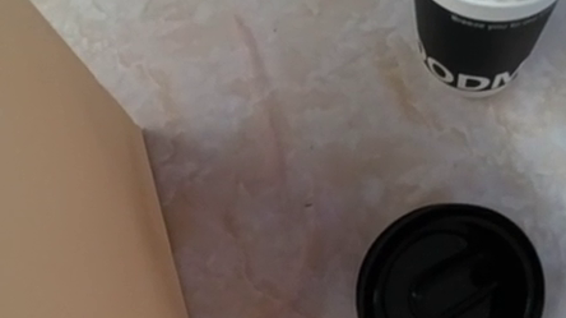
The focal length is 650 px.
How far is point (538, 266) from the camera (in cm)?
29.3
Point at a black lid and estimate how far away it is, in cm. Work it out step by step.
Position in the image: (451, 280)
Endpoints: (357, 298), (543, 298)
Apparent size = 543 − 357 = 186 px
Real size ≈ 9.0 cm
Depth = focal length × real size ÷ apparent size = 650 × 9.0 ÷ 186 = 31.5 cm
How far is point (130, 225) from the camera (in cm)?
31.6
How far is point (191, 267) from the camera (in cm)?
37.6
